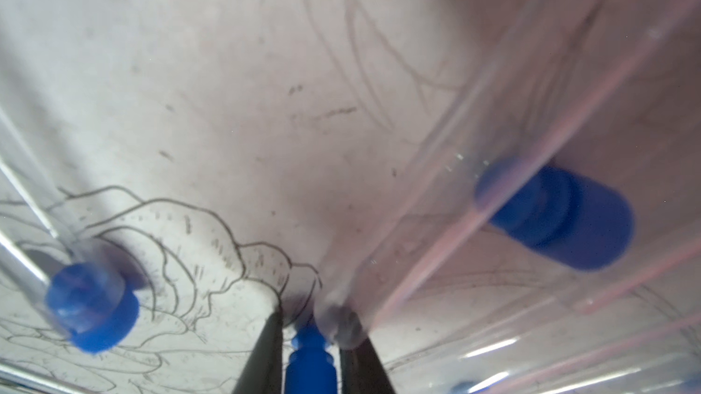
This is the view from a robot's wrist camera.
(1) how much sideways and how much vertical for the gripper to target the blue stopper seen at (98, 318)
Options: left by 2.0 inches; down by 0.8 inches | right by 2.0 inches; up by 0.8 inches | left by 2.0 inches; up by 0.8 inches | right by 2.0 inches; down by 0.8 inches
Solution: left by 2.0 inches; up by 0.8 inches
